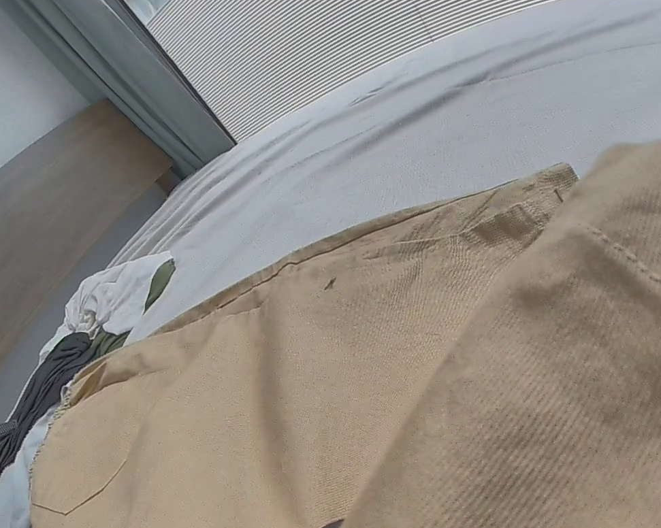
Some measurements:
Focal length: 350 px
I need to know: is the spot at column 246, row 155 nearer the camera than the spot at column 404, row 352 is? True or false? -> false
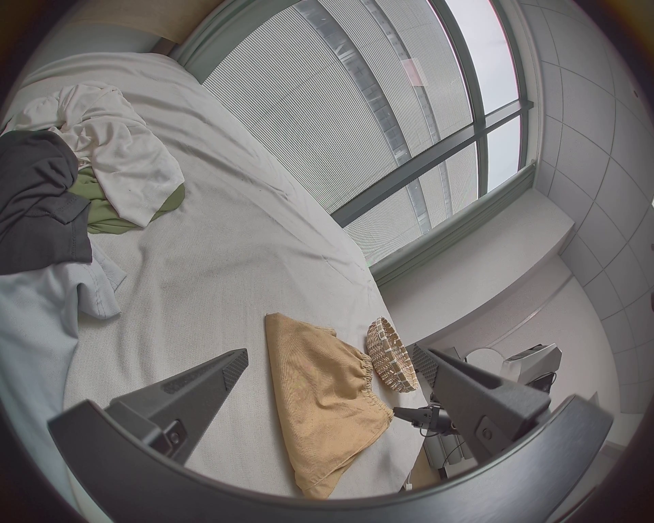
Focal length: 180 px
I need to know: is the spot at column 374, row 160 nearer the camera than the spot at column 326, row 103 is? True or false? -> false
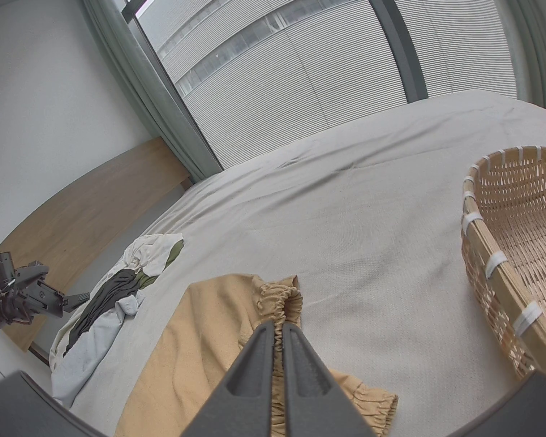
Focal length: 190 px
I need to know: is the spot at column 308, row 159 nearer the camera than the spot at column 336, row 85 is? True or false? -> true
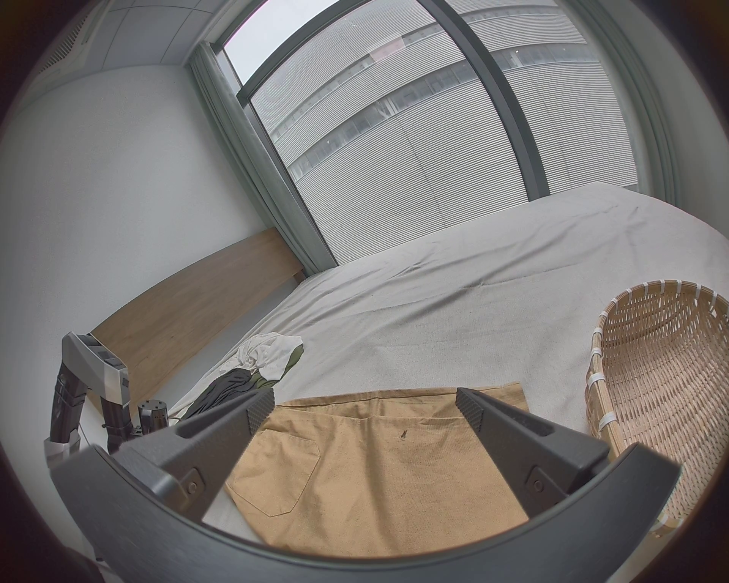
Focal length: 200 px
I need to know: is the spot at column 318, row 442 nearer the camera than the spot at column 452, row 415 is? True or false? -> false
